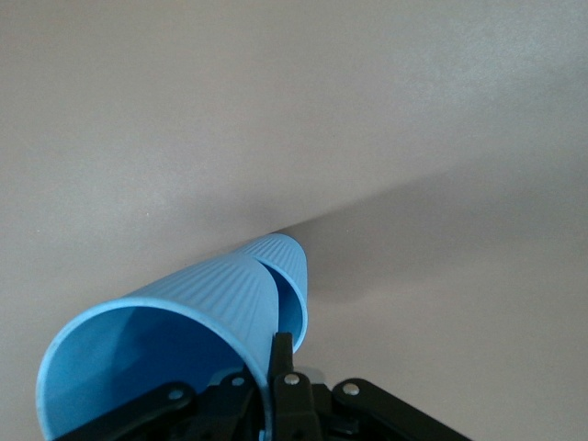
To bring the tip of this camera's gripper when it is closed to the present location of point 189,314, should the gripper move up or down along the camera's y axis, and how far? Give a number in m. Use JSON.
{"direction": "up", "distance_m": 0.030}

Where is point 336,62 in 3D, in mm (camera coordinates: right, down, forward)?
(32, -128, 284)

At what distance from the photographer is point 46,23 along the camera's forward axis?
1.025 ft

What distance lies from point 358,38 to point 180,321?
0.244 meters

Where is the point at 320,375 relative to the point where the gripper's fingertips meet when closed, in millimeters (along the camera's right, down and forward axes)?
(34, 92, 188)

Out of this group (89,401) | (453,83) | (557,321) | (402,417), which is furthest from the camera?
(557,321)

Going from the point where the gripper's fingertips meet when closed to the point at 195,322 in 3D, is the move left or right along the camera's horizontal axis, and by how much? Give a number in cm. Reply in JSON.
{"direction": "left", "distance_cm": 4.7}

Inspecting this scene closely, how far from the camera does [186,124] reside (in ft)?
1.029

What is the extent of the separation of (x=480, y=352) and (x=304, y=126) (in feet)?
0.840

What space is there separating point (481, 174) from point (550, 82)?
0.265ft

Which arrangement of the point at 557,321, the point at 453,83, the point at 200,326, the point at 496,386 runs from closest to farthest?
the point at 200,326
the point at 453,83
the point at 557,321
the point at 496,386

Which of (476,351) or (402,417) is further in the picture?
(476,351)

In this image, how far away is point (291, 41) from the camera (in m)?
0.286

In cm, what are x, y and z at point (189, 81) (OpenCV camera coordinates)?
(-9.2, -12.1, 30.5)

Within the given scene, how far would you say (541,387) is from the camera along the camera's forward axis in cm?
31.8

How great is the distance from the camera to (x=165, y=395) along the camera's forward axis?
0.352 feet

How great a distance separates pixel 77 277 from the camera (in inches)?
14.42

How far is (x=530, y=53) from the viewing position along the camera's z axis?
262 mm

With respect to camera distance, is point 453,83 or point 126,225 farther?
point 126,225

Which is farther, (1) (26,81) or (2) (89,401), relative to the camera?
(1) (26,81)

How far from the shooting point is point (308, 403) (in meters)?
0.101

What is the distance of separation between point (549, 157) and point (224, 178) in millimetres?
267

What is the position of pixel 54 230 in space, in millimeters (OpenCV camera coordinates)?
(-245, 8, 358)

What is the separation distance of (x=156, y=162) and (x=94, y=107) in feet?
0.250

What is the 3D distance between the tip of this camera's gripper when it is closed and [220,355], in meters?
0.054

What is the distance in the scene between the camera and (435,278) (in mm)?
312

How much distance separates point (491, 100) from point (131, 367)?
30.0 cm
